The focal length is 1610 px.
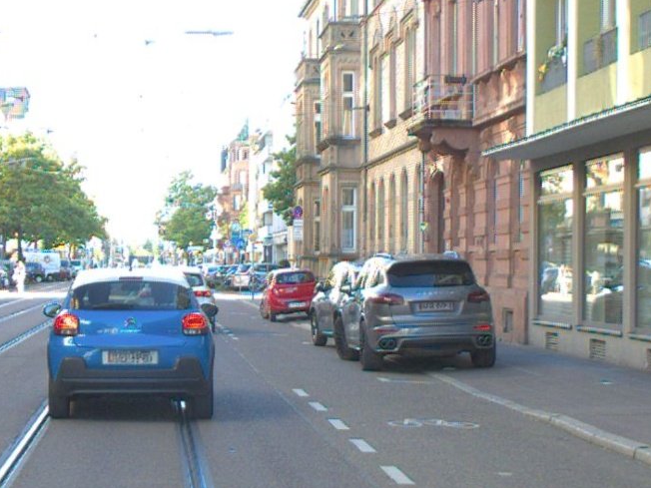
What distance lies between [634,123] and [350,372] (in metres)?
5.17

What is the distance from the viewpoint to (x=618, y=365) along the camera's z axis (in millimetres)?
23497

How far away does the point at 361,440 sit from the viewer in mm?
14406

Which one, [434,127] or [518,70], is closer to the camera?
[518,70]

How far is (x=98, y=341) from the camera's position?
50.8 ft

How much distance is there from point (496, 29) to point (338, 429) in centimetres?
2029

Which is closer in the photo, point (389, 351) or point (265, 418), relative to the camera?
point (265, 418)

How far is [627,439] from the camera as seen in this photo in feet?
47.3

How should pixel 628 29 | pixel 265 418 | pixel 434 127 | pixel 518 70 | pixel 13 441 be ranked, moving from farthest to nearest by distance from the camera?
pixel 434 127 > pixel 518 70 > pixel 628 29 > pixel 265 418 > pixel 13 441

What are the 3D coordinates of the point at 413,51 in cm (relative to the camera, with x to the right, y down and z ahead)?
(241, -503, 4465)

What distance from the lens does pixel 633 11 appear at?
2400 cm

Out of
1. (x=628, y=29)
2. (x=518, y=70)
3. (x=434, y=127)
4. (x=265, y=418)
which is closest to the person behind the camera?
(x=265, y=418)

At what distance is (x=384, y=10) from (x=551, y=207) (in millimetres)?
20883

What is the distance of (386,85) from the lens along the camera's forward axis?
162 ft

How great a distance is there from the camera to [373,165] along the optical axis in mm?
52076

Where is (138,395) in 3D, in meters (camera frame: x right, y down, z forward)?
(-1.83, 1.41, 15.63)

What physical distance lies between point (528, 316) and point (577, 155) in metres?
4.15

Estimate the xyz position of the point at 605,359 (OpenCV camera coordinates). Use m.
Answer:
(4.20, 1.67, 24.79)

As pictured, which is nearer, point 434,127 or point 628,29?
point 628,29

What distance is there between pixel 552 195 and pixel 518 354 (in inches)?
138

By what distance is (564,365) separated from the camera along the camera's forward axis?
23.8m

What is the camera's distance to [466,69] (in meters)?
36.9

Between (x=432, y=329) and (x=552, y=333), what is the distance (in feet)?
18.7
